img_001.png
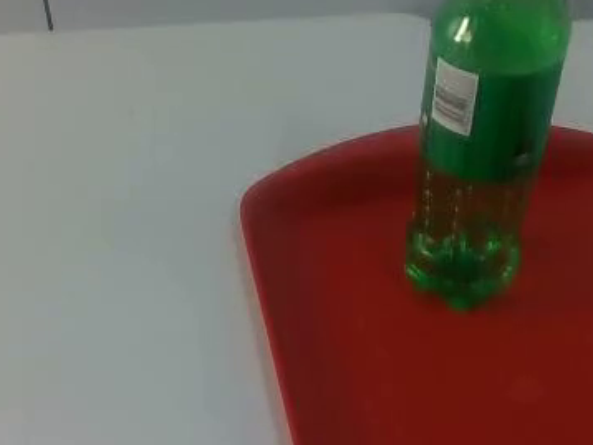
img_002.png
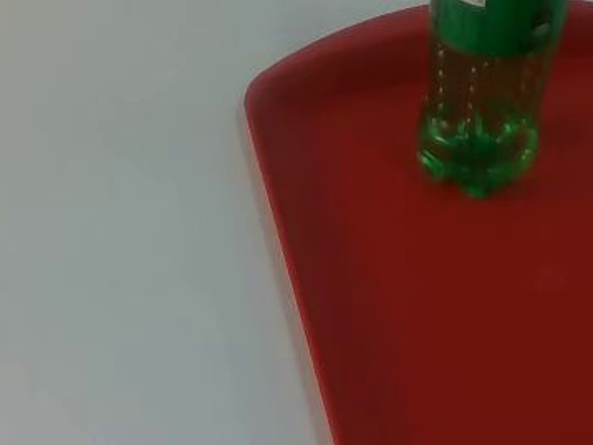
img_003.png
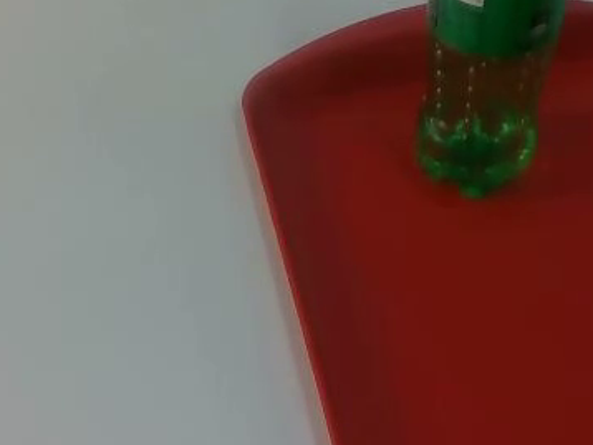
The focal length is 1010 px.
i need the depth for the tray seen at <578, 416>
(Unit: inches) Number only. 17.8
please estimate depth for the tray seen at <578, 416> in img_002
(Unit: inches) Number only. 17.8
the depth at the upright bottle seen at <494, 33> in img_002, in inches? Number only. 18.2
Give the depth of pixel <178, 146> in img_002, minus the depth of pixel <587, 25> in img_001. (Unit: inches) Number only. -8.4
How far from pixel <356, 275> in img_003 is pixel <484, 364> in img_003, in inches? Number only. 3.1
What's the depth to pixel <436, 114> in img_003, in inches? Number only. 20.7
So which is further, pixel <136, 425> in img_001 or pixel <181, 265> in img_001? pixel <181, 265> in img_001
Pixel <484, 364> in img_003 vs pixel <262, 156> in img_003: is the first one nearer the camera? yes
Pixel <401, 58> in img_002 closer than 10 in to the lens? no
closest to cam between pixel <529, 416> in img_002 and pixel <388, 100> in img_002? pixel <529, 416> in img_002
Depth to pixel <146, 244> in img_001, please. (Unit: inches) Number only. 23.4
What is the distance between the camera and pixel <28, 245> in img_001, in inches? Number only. 23.3
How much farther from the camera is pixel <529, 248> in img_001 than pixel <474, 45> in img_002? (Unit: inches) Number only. 5.0
